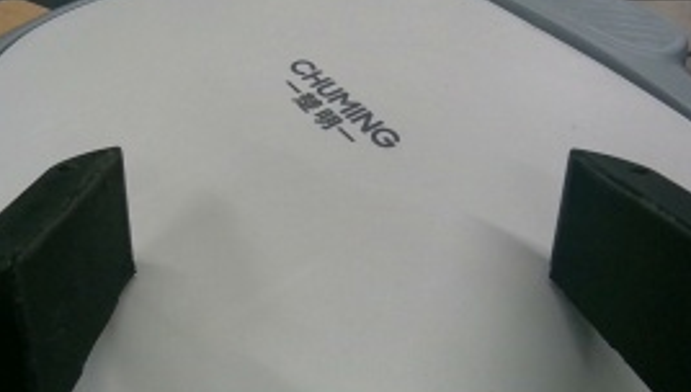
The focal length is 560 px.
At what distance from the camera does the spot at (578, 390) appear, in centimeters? The depth is 8.9 cm.
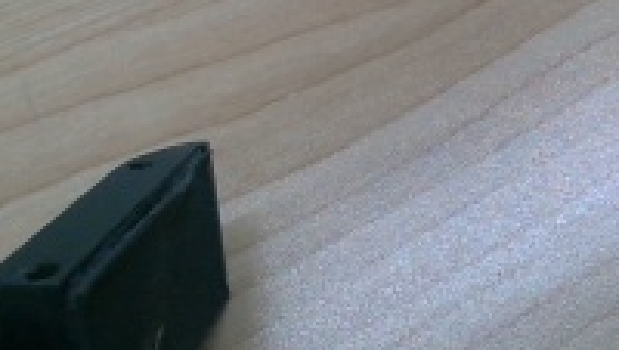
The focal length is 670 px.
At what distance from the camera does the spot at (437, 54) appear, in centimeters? The depth is 12.0 cm.
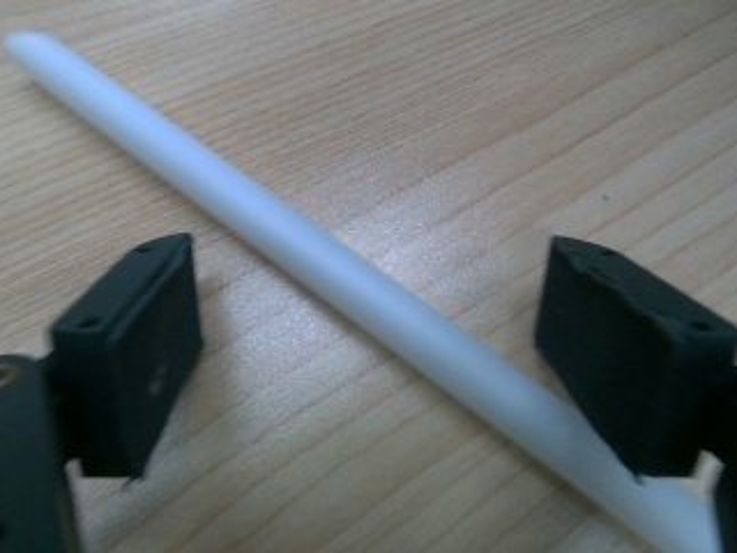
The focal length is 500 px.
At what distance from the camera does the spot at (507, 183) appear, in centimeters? The depth is 12.0 cm.
